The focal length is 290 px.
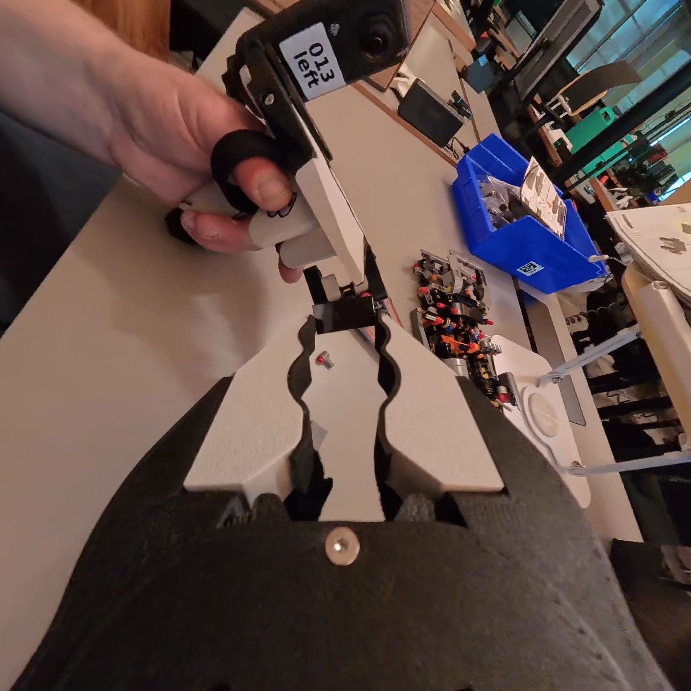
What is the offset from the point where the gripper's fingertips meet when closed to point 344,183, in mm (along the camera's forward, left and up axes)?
(242, 2, 205)

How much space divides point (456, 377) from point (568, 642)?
6.2cm

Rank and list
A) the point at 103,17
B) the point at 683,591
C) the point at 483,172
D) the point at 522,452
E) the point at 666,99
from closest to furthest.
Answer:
the point at 522,452, the point at 683,591, the point at 103,17, the point at 483,172, the point at 666,99

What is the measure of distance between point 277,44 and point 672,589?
1.985 feet

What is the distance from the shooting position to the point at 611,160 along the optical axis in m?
1.788

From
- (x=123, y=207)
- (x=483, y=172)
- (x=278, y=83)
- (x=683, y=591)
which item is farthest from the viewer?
(x=483, y=172)

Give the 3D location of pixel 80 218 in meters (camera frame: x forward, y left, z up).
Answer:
(0.253, 0.231, 0.111)

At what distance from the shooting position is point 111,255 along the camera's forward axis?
0.678ft

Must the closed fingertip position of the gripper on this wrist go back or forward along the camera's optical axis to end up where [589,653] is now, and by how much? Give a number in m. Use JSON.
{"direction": "back", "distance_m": 0.113}

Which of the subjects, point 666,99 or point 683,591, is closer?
point 683,591

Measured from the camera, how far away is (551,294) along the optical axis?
64.8 centimetres

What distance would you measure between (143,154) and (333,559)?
0.815 feet

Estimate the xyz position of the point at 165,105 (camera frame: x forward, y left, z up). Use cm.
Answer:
(16.3, 10.1, 13.5)

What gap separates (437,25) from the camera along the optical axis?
1.179 meters

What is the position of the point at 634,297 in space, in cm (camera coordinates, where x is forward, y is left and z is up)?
(33.5, -33.4, 5.6)

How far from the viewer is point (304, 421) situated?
0.253 ft

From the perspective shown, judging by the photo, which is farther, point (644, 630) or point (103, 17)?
point (103, 17)

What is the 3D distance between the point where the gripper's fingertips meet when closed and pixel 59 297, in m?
0.182

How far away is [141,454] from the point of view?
0.566 feet

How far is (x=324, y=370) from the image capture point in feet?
0.859

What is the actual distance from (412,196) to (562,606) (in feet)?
1.742

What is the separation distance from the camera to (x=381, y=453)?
0.074 m

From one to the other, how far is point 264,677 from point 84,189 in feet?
1.211

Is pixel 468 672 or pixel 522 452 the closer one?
pixel 468 672

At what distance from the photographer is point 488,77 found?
1.068 m

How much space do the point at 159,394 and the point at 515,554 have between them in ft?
0.672

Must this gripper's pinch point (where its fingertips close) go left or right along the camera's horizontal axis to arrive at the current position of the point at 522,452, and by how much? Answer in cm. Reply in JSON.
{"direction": "right", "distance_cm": 4.2}
